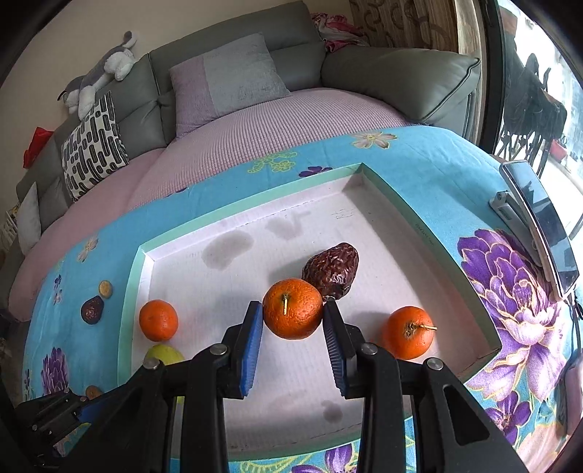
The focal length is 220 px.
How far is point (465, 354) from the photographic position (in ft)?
0.37

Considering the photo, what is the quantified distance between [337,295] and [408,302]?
0.06 m

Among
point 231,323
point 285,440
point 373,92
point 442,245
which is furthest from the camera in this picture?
point 373,92

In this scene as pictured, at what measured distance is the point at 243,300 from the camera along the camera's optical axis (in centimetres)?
18.9

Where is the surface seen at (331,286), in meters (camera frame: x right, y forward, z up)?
(0.028, 0.150, -0.025)

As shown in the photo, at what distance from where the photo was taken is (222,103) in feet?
1.89

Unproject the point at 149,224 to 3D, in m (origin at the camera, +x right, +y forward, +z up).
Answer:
(-0.231, 0.313, 0.042)

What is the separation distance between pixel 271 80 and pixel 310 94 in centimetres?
14.4

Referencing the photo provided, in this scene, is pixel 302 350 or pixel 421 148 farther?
pixel 421 148

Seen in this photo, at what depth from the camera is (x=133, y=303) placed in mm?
193

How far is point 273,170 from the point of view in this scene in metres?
0.32

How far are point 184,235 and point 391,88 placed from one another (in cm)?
56.5

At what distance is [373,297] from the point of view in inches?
6.46

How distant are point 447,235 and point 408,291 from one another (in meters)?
0.08

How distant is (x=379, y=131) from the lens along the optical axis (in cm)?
34.0

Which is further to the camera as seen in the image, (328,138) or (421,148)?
(328,138)

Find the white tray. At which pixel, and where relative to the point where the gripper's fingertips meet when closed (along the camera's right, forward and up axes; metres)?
(255, 429), offset (-0.026, -0.011, -0.090)

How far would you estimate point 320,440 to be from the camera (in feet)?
0.35
